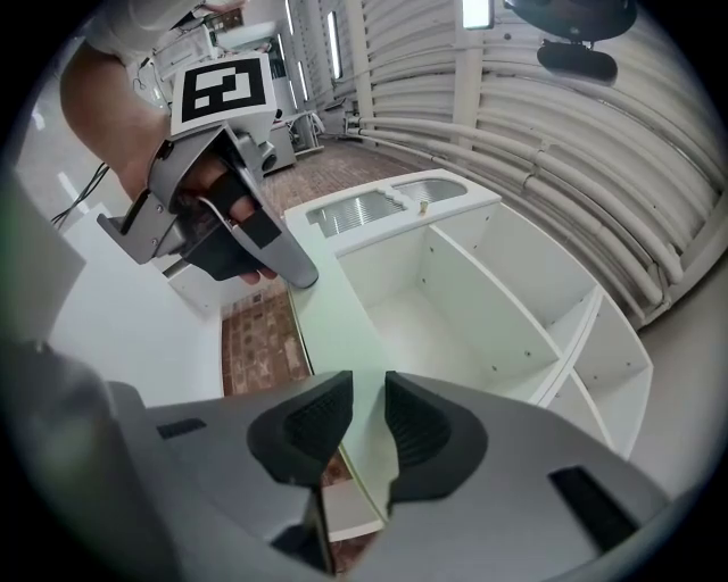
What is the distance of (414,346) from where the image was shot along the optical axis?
46.7 cm

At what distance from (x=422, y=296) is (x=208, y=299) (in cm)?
82.3

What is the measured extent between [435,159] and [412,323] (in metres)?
1.514

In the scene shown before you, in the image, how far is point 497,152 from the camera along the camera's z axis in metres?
0.910

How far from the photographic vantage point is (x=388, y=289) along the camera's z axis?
0.528 m

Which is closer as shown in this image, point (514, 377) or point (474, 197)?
point (514, 377)

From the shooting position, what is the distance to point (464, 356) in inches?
16.90

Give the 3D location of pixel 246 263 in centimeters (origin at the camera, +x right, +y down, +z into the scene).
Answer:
(-10.3, -2.3, 12.8)

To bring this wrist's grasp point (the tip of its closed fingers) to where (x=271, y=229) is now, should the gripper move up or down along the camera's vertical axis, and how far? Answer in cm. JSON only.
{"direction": "up", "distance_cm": 9.4}

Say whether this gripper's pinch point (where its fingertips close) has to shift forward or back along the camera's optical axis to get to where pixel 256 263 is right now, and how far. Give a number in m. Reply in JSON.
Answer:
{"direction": "forward", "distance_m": 0.023}

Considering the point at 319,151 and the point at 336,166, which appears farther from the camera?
the point at 319,151

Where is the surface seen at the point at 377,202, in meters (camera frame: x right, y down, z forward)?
(0.026, -0.250, 0.462)

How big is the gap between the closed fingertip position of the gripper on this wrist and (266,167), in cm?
18.6

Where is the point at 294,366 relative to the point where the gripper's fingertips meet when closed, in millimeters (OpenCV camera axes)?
(-242, 205, 422)

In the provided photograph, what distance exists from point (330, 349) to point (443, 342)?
1.423 feet

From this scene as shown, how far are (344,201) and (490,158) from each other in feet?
3.737

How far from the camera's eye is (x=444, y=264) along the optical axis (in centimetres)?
39.8

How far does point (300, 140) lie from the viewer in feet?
7.306

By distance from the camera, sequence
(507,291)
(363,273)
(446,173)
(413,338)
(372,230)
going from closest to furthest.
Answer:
(507,291), (372,230), (363,273), (413,338), (446,173)

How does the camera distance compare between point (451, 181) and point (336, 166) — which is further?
point (336, 166)

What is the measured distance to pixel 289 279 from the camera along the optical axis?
0.431 feet

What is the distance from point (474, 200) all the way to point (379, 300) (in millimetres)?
424

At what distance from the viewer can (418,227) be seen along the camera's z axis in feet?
1.279

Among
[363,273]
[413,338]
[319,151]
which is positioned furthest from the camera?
[319,151]

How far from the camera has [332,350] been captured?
117 mm

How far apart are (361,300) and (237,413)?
456mm

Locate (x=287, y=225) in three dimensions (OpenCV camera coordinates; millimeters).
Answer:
(-221, -177, 431)
